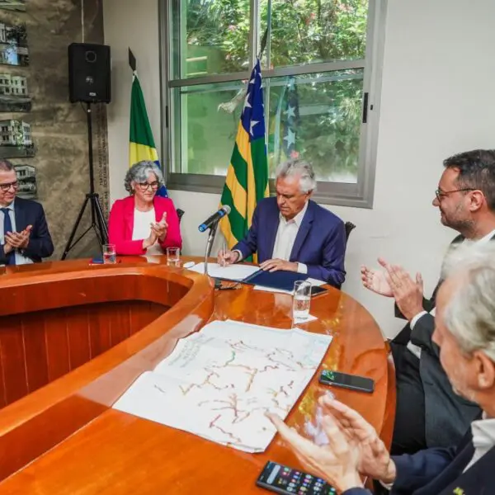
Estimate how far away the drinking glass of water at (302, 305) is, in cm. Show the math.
Edges: (302, 280), (300, 323)
Actual span ≈ 14.8 cm
Apparent span = √((302 - 300)² + (323 - 280)²) = 43 px
Focal length ≈ 450 px
Depth = focal length · actual span / apparent span = 450 · 14.8 / 43 = 154.9 cm
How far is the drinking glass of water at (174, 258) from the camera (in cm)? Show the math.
Edges: (173, 247), (173, 265)
Actual span ≈ 9.3 cm
Apparent span = 265 - 247 = 18 px
Depth = focal length · actual span / apparent span = 450 · 9.3 / 18 = 232.5 cm
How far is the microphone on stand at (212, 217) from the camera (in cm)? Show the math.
Edges: (199, 231), (229, 206)
Actual span ≈ 16.7 cm
Apparent span = √((229 - 199)² + (231 - 206)²) = 39 px
Depth = focal length · actual span / apparent span = 450 · 16.7 / 39 = 192.7 cm
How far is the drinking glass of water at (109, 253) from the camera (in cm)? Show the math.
Edges: (109, 243), (109, 264)
Actual span ≈ 10.1 cm
Apparent span = 264 - 243 = 21 px
Depth = focal length · actual span / apparent span = 450 · 10.1 / 21 = 216.4 cm
